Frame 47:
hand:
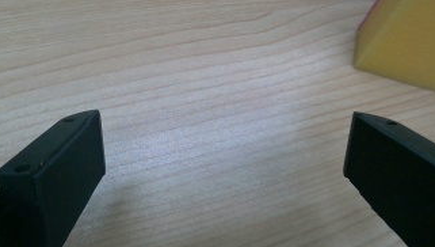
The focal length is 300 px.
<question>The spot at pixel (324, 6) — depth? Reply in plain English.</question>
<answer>Maybe 6.8 inches.</answer>
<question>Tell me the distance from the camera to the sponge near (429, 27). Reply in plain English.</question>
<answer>It's 4.9 inches away.</answer>
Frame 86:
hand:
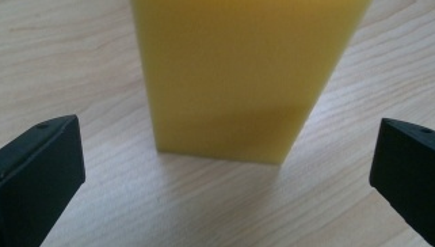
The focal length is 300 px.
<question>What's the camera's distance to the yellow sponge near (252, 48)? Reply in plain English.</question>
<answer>Close to 3.8 inches.</answer>
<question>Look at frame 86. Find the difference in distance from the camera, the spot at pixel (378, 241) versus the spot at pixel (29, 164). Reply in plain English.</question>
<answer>Roughly 3.3 inches.</answer>
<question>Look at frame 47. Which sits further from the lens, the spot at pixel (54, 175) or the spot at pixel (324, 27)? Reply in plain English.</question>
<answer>The spot at pixel (324, 27) is farther.</answer>
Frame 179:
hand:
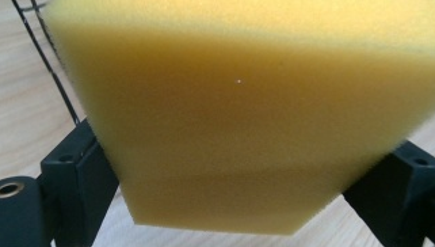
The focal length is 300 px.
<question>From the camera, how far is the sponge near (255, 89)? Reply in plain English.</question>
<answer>Approximately 1.7 inches.</answer>
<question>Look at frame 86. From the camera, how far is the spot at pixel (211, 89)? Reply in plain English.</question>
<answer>I'd say 4.5 inches.</answer>
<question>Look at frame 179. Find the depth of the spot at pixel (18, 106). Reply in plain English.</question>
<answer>About 9.4 inches from the camera.</answer>
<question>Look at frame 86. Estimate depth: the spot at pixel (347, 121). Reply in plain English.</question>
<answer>Depth: 7.3 inches.</answer>
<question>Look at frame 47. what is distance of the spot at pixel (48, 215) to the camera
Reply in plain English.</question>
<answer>That's 2.4 inches.</answer>
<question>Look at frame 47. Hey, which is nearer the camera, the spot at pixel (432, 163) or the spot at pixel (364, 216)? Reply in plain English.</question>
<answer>That would be the spot at pixel (432, 163).</answer>
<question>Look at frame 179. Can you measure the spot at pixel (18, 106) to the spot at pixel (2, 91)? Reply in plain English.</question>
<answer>Roughly 1.0 inches in a straight line.</answer>
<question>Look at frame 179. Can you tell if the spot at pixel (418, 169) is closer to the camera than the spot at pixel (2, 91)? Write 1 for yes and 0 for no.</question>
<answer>1</answer>
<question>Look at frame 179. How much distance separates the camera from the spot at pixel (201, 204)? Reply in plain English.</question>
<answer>Around 3.4 inches.</answer>
